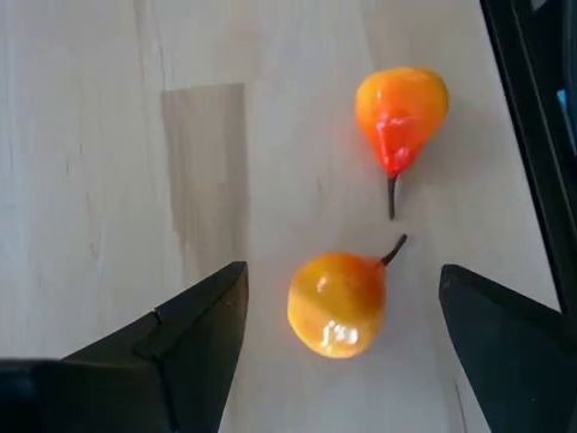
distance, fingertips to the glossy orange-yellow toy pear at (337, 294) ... 3mm.
